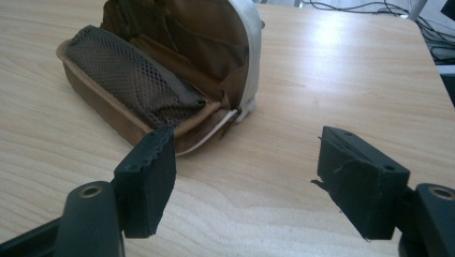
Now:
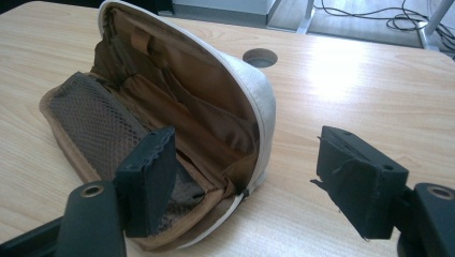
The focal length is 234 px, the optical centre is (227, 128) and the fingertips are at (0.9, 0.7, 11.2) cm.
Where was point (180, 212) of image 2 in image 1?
[185, 115]
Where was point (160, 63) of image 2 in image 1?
[163, 12]
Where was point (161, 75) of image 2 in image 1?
[164, 23]
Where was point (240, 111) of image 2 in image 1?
[232, 38]
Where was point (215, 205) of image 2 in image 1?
[213, 112]
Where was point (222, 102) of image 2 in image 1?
[218, 33]
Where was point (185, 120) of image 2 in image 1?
[185, 69]
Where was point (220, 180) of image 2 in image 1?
[216, 96]
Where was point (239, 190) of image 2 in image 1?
[233, 106]
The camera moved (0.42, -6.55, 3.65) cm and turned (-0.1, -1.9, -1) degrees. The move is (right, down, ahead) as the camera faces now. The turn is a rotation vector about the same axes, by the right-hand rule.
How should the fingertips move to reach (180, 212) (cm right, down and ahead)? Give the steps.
Same point in image 1: (185, 115)
Lens distortion: small
With the camera's turn undone = (185, 115) rotated by (0.1, 1.9, 1) degrees = (193, 114)
Disparity in y = 114 - 212 = -98 px
Pixels from centre = 114 - 128 = -14 px
Depth = (focal length * move down - pixels from centre * move ahead) / disparity = (234 * (-6.55) - (-14) * 3.65) / (-98) = (-1532.7 - (-51.1)) / (-98) = -1481.6 / (-98) = 15.1 cm
Right of the camera = (x - centre x) * depth / focal length = (180 - 227) * 15.1 / 234 = -3.0 cm
Down from the camera = (y - centre y) * depth / focal length = (212 - 128) * 15.1 / 234 = 5.4 cm
Offset = (right, down, depth) - fingertips = (-3.0, 5.4, 15.1) - (0.9, 0.7, 11.2) = (-3.9, 4.7, 3.9) cm
Between the fingers? no
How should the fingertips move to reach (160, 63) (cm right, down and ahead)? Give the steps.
Same point in image 1: (163, 12)
Lens distortion: small
With the camera's turn undone = (163, 12) rotated by (0.1, 1.9, 1) degrees = (173, 11)
Disparity in y = 11 - 63 = -52 px
Pixels from centre = 11 - 128 = -117 px
Depth = (focal length * move down - pixels from centre * move ahead) / disparity = (234 * (-6.55) - (-117) * 3.65) / (-52) = (-1532.7 - (-427.05)) / (-52) = -1105.65 / (-52) = 21.3 cm
Right of the camera = (x - centre x) * depth / focal length = (160 - 227) * 21.3 / 234 = -6.1 cm
Down from the camera = (y - centre y) * depth / focal length = (63 - 128) * 21.3 / 234 = -5.9 cm
Offset = (right, down, depth) - fingertips = (-6.1, -5.9, 21.3) - (0.9, 0.7, 11.2) = (-7.0, -6.6, 10.1) cm
Between the fingers? no
